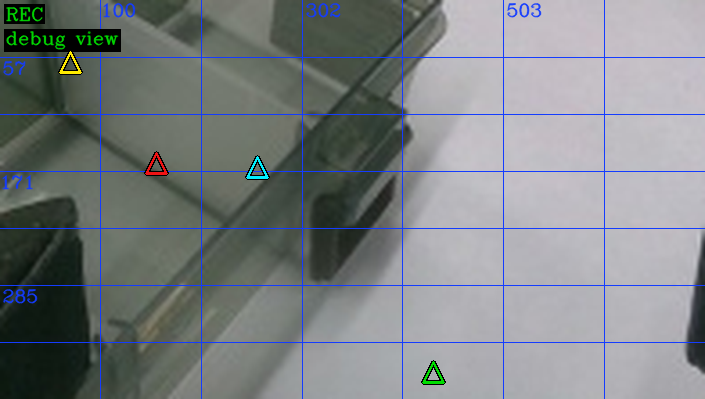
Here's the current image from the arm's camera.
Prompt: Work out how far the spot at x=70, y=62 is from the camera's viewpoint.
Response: About 15.5 cm

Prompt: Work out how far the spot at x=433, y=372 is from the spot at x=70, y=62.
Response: About 9.5 cm

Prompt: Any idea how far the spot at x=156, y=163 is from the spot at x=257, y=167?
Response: About 3.1 cm

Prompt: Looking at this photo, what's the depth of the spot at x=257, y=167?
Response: About 14.4 cm

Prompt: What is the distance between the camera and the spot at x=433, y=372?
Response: About 15.3 cm

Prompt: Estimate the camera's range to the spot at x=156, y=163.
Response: About 16.3 cm

